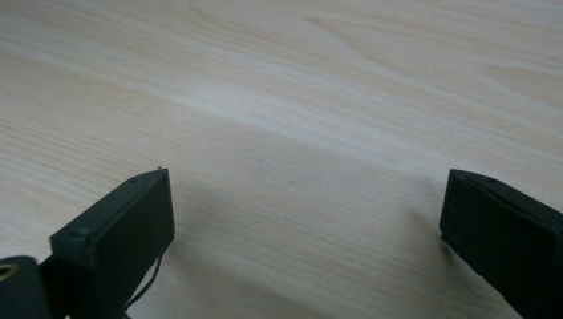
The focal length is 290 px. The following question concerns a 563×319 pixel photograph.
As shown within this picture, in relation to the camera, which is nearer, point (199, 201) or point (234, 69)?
point (199, 201)

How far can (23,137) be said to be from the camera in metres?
0.12

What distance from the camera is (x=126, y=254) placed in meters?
0.06

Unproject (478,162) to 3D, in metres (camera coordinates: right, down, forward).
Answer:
(0.078, 0.001, 0.113)

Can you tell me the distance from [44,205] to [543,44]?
229 mm

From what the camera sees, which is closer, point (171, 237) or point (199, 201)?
point (171, 237)

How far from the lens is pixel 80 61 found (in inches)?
5.41

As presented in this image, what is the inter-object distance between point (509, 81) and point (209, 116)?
0.14 m

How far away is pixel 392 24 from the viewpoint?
145 millimetres

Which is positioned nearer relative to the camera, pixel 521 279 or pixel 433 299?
pixel 521 279

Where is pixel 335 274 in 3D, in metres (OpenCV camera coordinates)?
(0.018, 0.038, 0.096)

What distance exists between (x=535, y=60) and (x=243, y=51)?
138 millimetres

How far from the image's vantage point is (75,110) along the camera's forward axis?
4.93 inches

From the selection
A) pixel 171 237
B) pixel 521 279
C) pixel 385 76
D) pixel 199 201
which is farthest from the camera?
pixel 385 76

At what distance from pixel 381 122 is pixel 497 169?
47 mm

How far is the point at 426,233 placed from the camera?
0.10 meters

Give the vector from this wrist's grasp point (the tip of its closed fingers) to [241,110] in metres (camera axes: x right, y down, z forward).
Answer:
(-0.026, -0.027, 0.012)

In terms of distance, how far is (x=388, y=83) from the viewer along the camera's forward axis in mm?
130

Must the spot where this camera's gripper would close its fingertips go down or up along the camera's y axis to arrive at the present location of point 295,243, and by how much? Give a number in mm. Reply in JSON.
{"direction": "down", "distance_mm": 23}

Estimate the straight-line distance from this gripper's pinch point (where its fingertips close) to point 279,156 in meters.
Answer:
0.01

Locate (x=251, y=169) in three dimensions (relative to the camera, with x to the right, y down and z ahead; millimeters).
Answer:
(-11, 4, 112)

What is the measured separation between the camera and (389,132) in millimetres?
119

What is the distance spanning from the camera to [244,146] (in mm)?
117

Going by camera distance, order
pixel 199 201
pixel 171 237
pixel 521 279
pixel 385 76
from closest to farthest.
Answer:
pixel 521 279, pixel 171 237, pixel 199 201, pixel 385 76

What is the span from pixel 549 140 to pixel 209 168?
5.41 inches

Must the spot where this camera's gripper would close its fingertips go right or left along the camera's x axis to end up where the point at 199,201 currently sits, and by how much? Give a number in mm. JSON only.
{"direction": "left", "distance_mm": 39}

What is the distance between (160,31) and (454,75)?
0.472ft
